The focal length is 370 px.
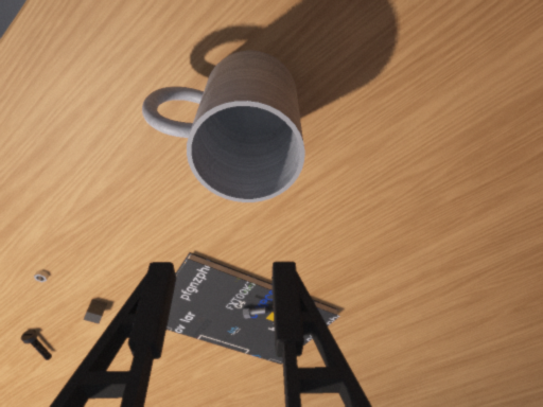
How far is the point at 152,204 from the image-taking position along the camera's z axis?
38.2cm

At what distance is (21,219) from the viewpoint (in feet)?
1.295

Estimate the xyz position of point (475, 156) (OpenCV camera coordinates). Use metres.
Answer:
(0.190, -0.044, 0.347)

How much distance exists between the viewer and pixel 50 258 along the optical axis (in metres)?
0.432

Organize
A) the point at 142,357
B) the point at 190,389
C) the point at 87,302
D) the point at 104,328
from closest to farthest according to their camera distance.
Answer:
the point at 142,357
the point at 87,302
the point at 104,328
the point at 190,389

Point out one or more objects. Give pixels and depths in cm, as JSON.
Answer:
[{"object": "mug", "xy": [239, 136], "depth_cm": 32.5}, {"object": "book", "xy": [222, 305], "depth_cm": 47.3}, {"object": "cube", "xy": [94, 311], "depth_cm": 47.0}, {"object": "bolt", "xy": [256, 311], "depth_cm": 46.6}, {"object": "nut", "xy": [41, 276], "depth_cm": 44.1}]

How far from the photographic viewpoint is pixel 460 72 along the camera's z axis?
0.298 metres

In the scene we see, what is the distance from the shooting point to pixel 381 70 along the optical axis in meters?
0.297

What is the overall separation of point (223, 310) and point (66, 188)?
234 mm

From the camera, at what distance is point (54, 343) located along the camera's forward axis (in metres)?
0.547

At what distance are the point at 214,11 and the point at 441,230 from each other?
313 millimetres

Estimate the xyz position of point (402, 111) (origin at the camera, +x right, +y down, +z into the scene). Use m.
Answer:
(0.112, -0.078, 0.319)

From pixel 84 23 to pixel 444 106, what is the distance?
29.1cm

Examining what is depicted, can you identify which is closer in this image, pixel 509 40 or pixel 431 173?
pixel 509 40

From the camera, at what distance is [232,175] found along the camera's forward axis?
0.913 feet

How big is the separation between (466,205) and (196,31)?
12.03 inches

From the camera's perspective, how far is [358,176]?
361mm

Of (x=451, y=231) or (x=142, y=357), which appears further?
(x=451, y=231)
